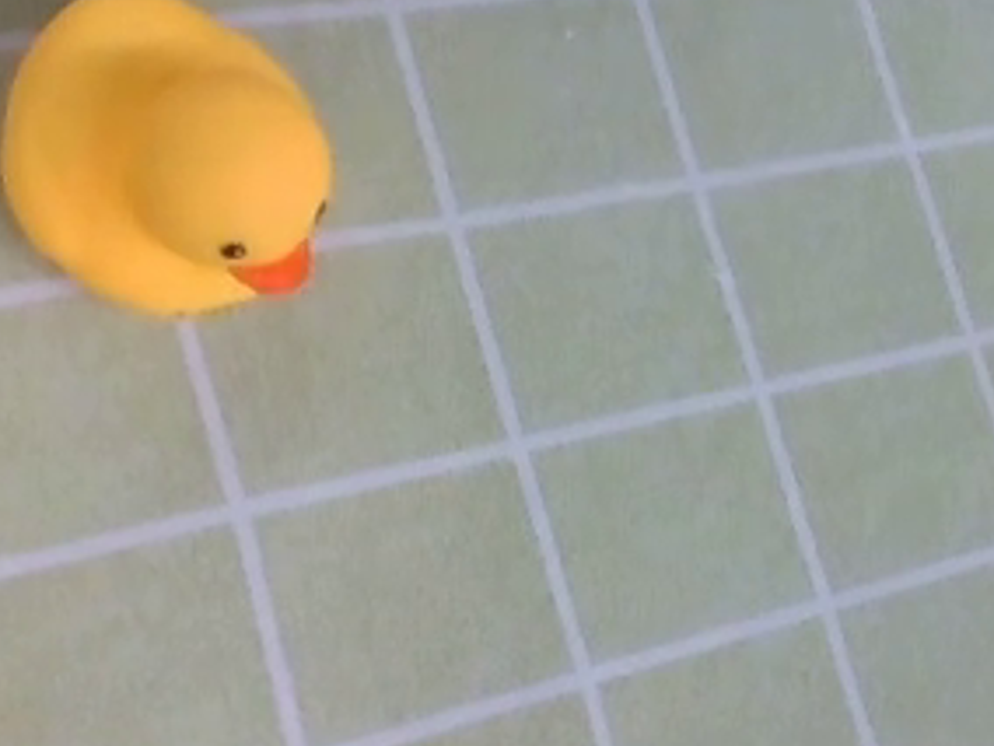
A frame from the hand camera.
Q: Any idea how wide the yellow rubber duck is?
A: Roughly 50 millimetres.
